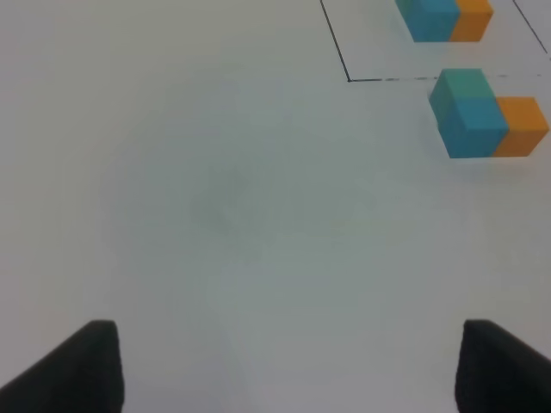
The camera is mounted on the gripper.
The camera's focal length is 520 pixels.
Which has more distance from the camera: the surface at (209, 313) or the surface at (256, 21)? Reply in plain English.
The surface at (256, 21) lies farther out.
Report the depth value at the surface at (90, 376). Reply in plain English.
Maybe 10.3 centimetres.
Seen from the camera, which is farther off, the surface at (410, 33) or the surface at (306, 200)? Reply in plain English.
The surface at (410, 33) sits farther back.
